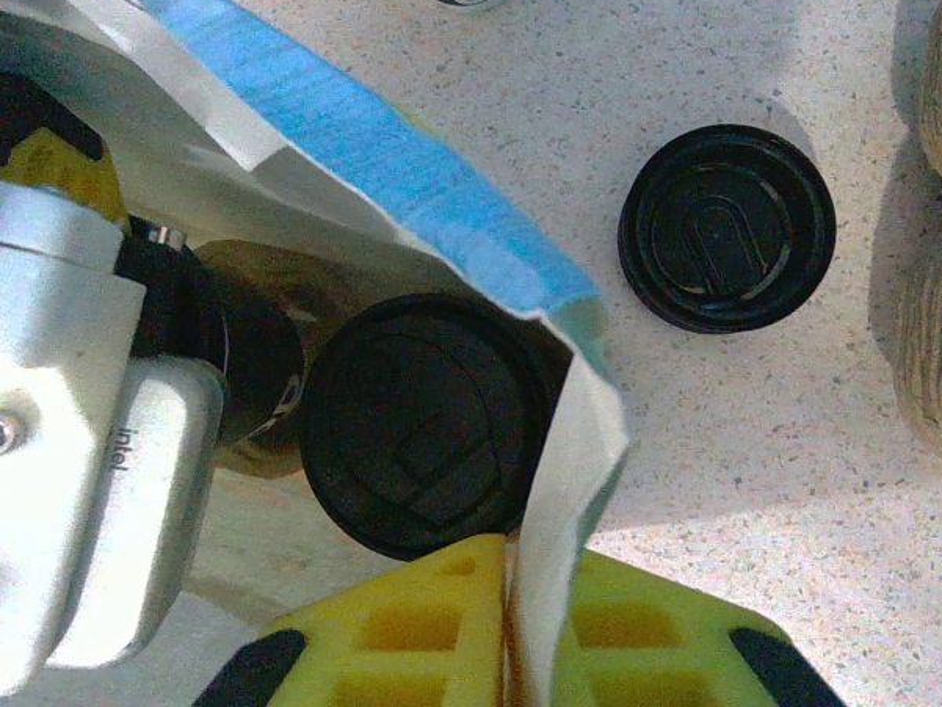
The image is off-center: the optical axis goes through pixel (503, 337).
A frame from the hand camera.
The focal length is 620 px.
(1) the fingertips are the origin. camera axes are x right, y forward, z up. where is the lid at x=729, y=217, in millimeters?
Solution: 102, 186, 89
